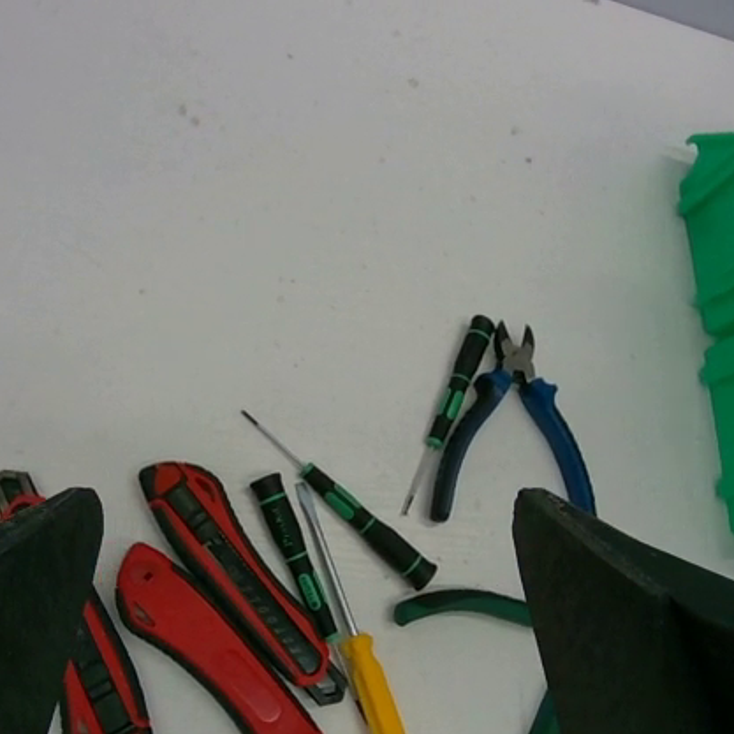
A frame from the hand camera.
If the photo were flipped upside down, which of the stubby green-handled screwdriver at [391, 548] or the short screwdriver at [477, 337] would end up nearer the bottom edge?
the short screwdriver
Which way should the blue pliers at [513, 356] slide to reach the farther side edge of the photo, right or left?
left
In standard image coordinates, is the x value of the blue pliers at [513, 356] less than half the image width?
no
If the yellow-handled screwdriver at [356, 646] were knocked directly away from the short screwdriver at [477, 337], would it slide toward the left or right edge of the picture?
left
